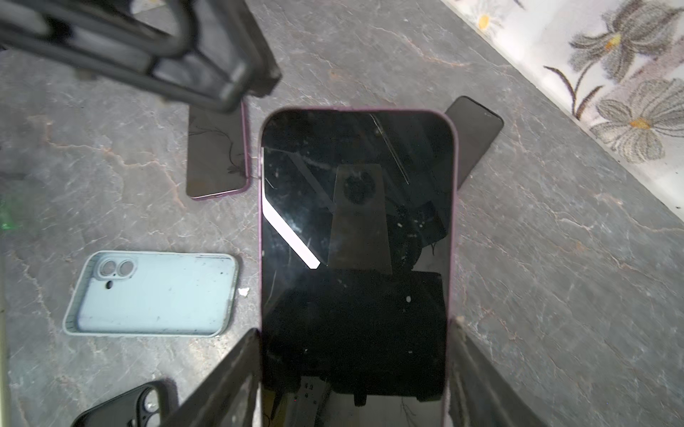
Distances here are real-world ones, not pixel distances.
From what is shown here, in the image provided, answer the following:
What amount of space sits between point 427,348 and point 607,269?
32.7 centimetres

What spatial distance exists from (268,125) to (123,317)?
0.28 meters

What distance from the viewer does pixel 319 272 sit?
88mm

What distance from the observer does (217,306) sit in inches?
9.61

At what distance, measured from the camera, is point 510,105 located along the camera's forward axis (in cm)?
36.5

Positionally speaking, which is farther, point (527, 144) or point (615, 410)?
point (527, 144)

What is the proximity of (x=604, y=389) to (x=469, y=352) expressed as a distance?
0.28m

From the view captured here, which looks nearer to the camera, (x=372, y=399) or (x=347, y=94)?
(x=372, y=399)

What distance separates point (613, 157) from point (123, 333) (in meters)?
0.66

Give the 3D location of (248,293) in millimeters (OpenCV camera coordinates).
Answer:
(-106, 86, 250)

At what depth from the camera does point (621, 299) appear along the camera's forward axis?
26.4 cm

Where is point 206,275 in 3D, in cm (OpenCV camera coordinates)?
(-15.3, 7.0, 25.5)

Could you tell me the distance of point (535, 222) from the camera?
294 mm

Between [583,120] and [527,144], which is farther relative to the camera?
[583,120]

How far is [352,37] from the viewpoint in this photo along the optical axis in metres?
0.41

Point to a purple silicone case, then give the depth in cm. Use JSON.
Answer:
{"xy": [355, 221], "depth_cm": 8.7}

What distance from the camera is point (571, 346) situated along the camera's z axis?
244 millimetres

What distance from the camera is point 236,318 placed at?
0.24 metres
